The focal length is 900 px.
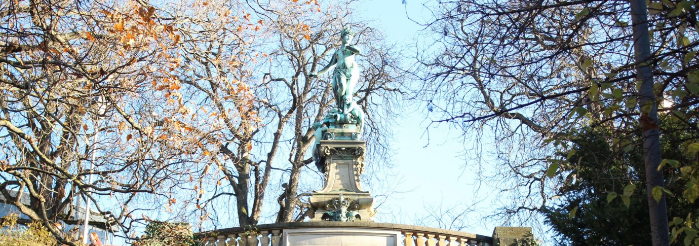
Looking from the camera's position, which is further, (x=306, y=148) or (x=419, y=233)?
(x=306, y=148)

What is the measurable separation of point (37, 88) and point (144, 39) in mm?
1487

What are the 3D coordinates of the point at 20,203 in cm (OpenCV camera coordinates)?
(-480, 117, 1313)

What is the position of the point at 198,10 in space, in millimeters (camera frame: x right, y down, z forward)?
(-2414, -1793, 14453)

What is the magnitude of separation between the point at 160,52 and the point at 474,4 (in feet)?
15.7

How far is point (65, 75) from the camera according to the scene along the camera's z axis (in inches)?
400

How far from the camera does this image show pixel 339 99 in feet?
50.8

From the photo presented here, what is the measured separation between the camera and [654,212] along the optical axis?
7.59 m

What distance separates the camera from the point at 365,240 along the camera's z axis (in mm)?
13484

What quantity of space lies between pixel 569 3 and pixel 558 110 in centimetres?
234

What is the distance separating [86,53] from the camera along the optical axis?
10.1m

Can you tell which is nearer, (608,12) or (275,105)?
(608,12)

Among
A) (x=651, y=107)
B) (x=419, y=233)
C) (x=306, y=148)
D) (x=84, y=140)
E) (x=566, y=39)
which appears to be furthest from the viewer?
(x=306, y=148)

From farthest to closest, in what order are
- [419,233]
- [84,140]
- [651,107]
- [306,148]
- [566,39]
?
[306,148], [419,233], [84,140], [566,39], [651,107]

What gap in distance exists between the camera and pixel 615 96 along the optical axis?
7363mm

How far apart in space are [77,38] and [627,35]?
7.16m

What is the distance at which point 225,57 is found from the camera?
17.8m

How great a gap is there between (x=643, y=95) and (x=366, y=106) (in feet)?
52.2

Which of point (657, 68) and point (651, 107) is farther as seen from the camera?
point (657, 68)

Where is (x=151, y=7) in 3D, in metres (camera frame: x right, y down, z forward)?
(-2.43, -1.42, 11.07)

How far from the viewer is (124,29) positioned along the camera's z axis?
11.5 metres

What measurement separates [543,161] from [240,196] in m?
8.62

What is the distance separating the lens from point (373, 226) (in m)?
13.5
